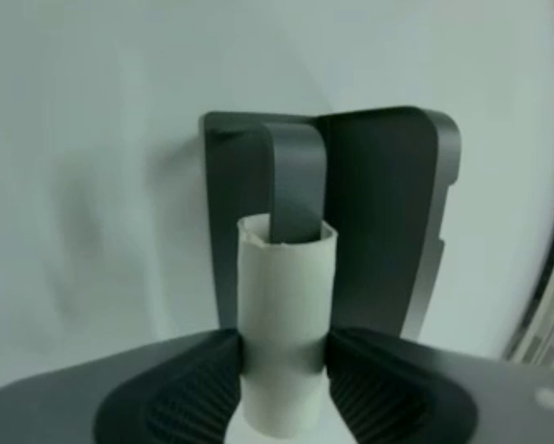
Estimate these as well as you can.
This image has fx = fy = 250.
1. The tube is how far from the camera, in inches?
The camera sees the tube at a depth of 3.2 in.
